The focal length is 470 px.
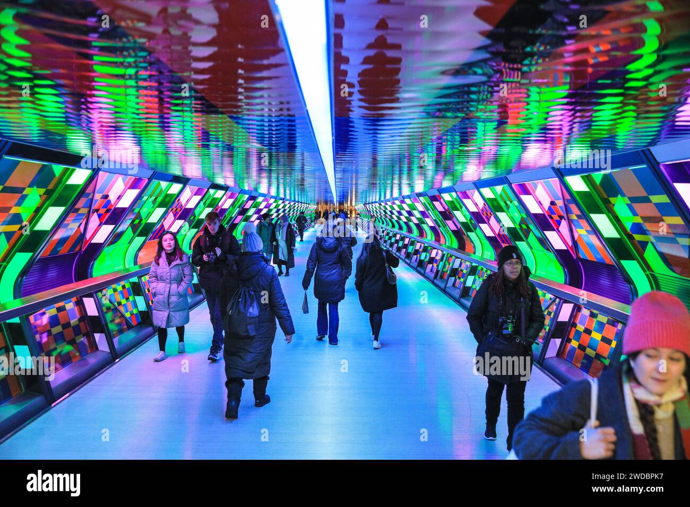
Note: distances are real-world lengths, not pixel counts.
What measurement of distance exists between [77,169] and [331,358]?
3.84 metres

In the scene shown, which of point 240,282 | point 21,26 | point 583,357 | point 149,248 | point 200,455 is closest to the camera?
point 21,26

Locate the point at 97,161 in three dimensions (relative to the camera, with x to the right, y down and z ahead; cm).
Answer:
(-303, -113, 572)

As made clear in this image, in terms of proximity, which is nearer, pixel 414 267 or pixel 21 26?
pixel 21 26

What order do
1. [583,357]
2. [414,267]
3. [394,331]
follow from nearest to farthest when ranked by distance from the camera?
[583,357], [394,331], [414,267]

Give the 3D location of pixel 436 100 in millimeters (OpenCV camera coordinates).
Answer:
(503, -841, 2564)

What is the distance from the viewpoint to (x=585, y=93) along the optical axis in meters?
2.38

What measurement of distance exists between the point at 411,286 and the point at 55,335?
26.0 feet

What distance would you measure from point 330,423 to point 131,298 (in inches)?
171

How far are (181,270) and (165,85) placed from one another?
3583 millimetres

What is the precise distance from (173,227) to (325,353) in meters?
5.76

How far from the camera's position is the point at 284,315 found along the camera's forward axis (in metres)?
4.22

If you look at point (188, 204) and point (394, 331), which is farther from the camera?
point (188, 204)

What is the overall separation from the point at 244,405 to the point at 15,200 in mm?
3291

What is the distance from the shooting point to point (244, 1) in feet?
4.26

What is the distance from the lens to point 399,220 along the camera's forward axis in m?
21.1

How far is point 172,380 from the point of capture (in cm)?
511

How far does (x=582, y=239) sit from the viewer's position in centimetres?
598

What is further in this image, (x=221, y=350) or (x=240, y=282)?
(x=221, y=350)

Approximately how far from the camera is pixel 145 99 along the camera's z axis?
2.68 m

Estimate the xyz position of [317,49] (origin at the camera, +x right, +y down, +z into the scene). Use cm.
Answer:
(-13, -95, 216)

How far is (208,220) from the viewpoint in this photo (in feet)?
17.5

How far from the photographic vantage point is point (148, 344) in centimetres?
652
